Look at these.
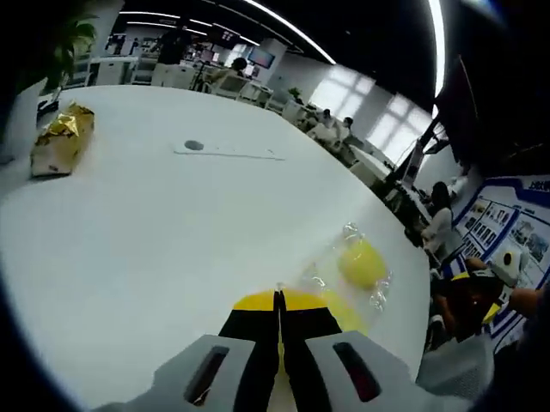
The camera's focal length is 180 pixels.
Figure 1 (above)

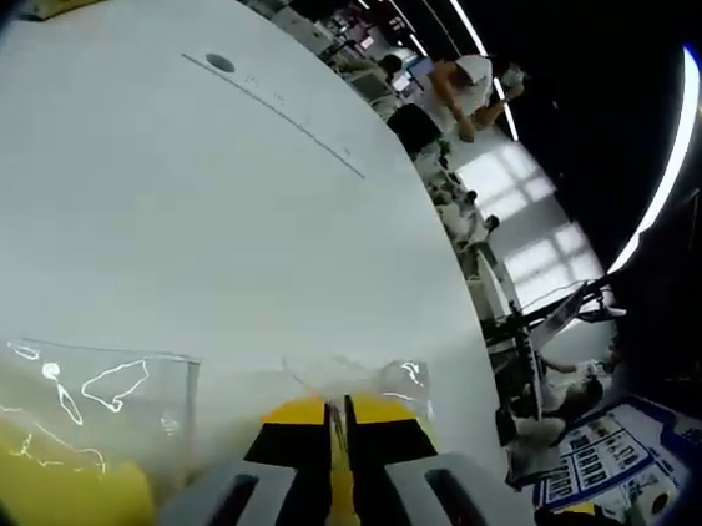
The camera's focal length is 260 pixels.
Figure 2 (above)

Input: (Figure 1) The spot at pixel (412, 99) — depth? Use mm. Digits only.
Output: 3115
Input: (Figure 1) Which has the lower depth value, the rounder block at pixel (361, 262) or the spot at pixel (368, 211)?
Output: rounder block at pixel (361, 262)
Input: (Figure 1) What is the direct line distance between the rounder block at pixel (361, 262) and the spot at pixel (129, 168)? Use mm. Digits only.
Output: 363
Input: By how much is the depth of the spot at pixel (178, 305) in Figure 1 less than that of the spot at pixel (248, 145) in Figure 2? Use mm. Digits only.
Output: 66
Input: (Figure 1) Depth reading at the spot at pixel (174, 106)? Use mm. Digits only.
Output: 433
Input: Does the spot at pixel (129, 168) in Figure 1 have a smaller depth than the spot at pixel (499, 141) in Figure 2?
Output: yes
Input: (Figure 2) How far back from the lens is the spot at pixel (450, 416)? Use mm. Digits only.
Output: 259
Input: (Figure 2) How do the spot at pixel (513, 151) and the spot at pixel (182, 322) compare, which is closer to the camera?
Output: spot at pixel (182, 322)
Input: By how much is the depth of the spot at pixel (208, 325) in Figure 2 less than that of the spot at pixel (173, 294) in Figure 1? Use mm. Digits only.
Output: 21
